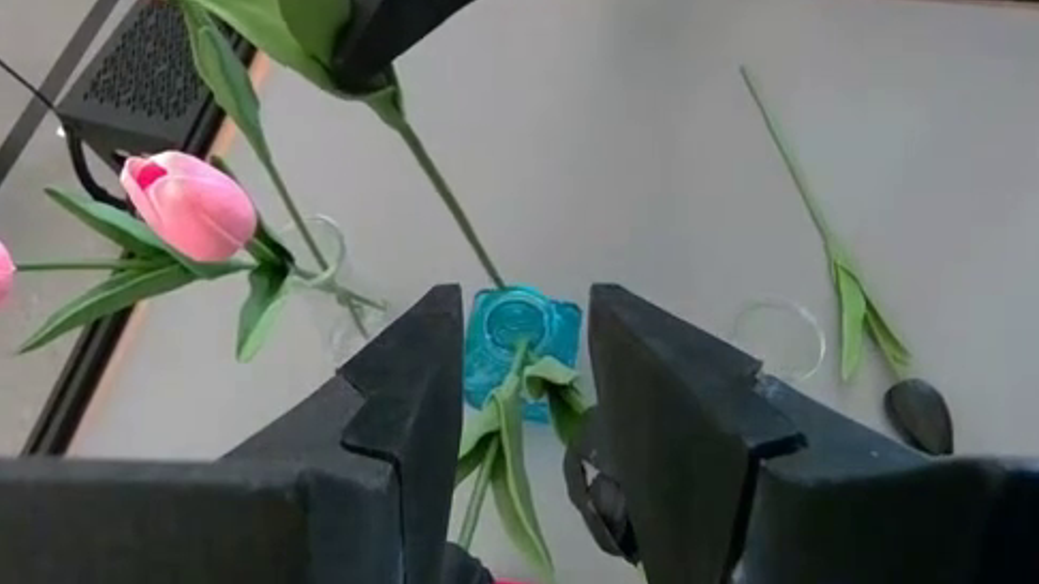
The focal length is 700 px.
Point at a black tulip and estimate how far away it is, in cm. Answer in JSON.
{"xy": [916, 405], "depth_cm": 42.9}
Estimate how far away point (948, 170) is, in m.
0.526
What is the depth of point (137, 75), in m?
1.069
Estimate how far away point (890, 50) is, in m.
0.589
